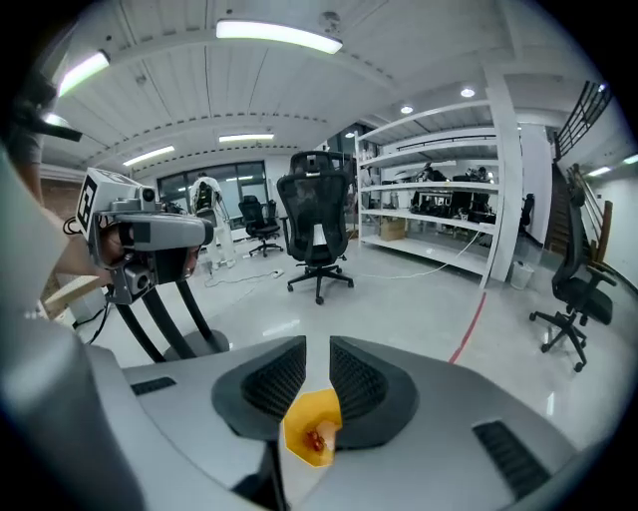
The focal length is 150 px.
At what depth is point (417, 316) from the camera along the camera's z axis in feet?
3.324

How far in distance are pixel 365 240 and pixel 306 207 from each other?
1.870m

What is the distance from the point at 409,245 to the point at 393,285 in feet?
3.566

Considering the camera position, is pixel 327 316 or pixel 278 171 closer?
pixel 327 316

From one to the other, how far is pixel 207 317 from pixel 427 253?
8.852 feet

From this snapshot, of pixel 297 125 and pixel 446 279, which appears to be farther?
pixel 297 125

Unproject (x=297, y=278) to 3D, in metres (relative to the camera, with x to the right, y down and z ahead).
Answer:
(-0.183, 0.170, 1.549)

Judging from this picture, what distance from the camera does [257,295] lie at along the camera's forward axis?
1.530 m

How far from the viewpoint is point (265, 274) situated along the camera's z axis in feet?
6.632

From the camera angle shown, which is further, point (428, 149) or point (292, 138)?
point (292, 138)

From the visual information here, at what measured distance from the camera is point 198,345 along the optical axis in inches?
35.56

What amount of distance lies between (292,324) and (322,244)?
0.671 metres

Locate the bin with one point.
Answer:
[311,440]

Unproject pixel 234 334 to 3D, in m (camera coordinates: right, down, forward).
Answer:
(-0.623, 0.560, 1.029)

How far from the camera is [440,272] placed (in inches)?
61.46

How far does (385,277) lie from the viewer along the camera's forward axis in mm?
1630

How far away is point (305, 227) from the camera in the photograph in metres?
1.196

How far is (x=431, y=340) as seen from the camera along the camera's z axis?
0.797m
